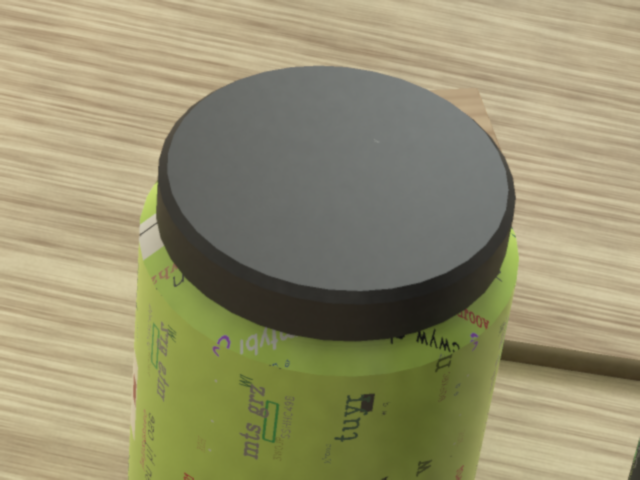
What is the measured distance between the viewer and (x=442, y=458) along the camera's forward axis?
0.496 metres

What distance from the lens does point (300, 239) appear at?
462 millimetres

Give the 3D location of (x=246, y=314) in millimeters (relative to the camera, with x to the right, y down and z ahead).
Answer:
(-16, 16, 460)

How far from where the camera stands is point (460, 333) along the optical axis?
47.1cm

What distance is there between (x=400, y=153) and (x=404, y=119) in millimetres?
12

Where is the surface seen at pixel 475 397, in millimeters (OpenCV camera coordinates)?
(35, 36, 492)

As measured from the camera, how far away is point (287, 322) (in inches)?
17.99

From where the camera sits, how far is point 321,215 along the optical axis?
468 millimetres

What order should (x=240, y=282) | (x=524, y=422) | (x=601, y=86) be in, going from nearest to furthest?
(x=240, y=282) → (x=524, y=422) → (x=601, y=86)

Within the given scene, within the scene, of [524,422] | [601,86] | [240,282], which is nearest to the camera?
[240,282]

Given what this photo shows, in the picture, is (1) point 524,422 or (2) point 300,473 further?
(1) point 524,422

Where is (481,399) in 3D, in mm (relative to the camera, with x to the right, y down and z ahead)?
(37, 36, 497)

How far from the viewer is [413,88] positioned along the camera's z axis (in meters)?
0.503

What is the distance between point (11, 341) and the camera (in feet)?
1.941

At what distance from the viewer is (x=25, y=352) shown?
589mm

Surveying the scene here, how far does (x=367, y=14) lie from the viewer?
2.349 feet

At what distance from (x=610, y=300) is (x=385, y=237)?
0.176 metres

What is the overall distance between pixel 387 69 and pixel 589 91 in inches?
2.56

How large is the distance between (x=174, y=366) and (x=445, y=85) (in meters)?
0.235

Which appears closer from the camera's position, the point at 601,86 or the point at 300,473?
the point at 300,473

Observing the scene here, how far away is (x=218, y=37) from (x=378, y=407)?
0.255 m
